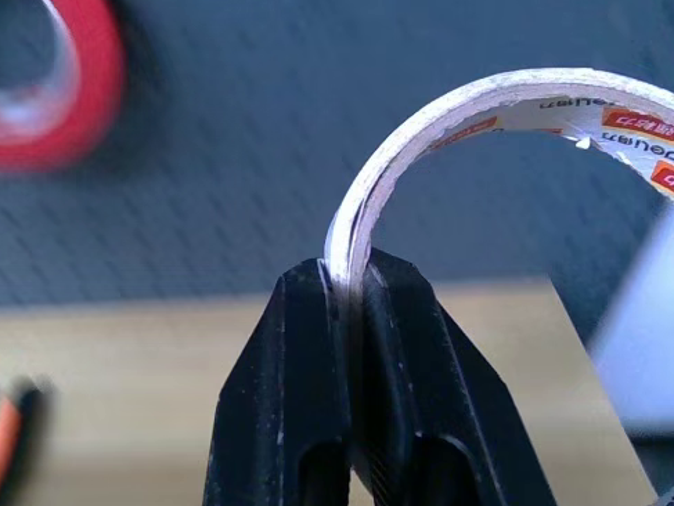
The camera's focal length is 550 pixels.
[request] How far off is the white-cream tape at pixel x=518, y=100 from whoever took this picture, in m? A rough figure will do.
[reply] Estimated at 0.09m.
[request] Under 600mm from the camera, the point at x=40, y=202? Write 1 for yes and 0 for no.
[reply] 1
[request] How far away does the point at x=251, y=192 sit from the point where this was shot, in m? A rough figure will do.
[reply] Depth: 0.32m.
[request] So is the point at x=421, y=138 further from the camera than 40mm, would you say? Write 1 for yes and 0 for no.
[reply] 1
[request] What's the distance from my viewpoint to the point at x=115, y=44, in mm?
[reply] 227mm from the camera.
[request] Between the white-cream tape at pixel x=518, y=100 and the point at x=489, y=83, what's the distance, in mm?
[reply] They're about 6mm apart.
